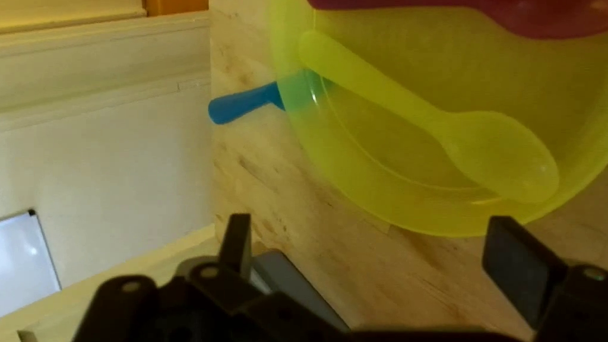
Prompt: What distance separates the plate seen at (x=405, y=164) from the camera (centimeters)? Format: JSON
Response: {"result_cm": 25}

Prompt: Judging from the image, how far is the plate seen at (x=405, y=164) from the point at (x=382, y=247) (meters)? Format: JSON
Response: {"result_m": 0.07}

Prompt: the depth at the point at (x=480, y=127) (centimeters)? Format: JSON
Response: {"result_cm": 20}

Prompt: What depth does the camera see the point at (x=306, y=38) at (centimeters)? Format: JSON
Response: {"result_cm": 26}

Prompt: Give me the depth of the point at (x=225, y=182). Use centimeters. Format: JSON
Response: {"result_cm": 43}

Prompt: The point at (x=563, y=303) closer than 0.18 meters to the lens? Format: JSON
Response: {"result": true}

